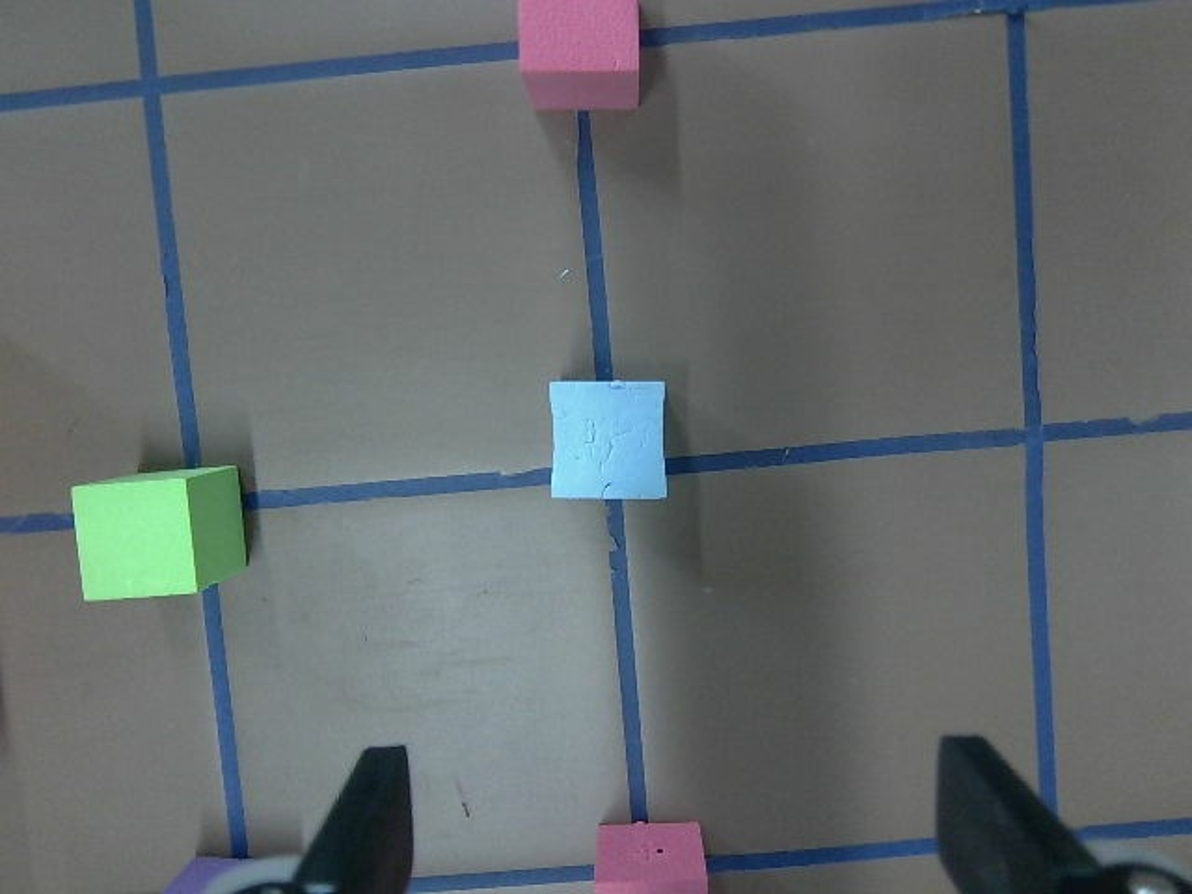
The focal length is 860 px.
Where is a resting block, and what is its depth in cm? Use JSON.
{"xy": [155, 531], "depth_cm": 44.2}
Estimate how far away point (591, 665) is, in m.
0.505
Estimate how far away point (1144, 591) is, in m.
0.495
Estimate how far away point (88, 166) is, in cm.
48.9
